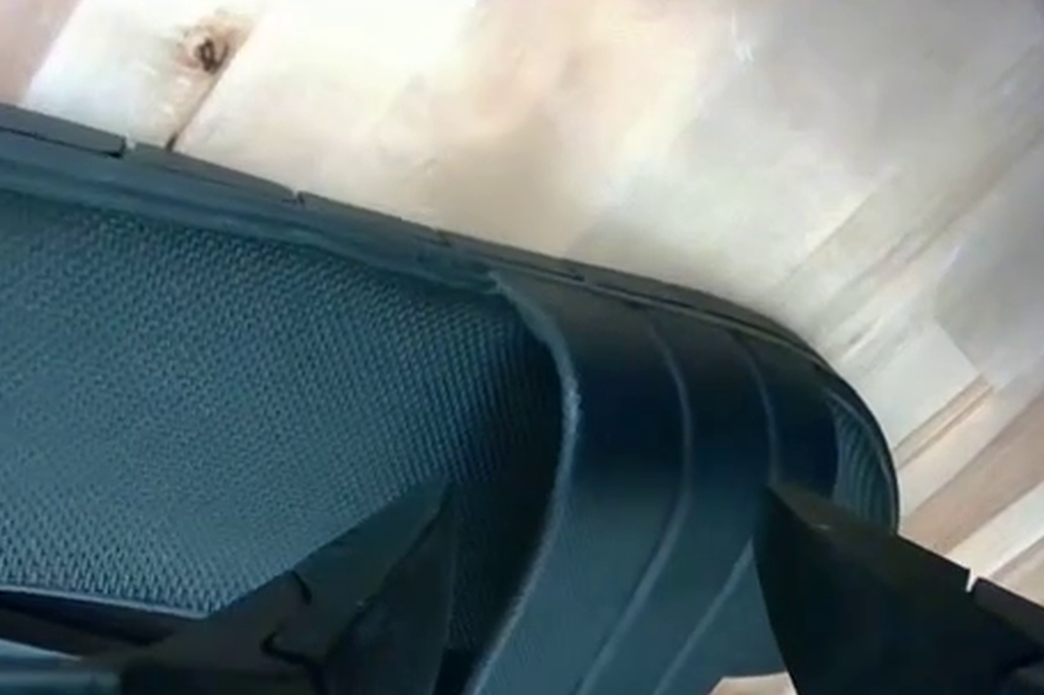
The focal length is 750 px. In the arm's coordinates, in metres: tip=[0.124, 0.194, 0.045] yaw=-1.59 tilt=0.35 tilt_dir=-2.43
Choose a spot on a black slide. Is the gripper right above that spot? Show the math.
Black slide: pixel (501, 450)
Going straight down, the gripper lands at: (622, 518)
Error right in the image ≈ -0.012 m
Error up in the image ≈ -0.011 m, ignoring height (the point only appears above the landing spot because of the viewpoint)
Image right, in the arm's axes = (cos(yaw), sin(yaw)) = (cos(-1.59), sin(-1.59)) = (-0.019, -1.000)
Image up, in the arm's axes = (-sin(yaw), cos(yaw)) = (1.000, -0.019)
Move = error right * image right + error up * image up = -0.012 * (-0.019, -1.000) + (-0.011) * (1.000, -0.019) = (-0.011, 0.012) m
New position = tip + move = (0.124, 0.194) + (-0.011, 0.012) = (0.113, 0.206) m
Length of the move = sqrt((-0.011)^2 + 0.012^2) = 0.016 m
Lined up (within 0.02 m)? 0.016 < 0.02, so yes
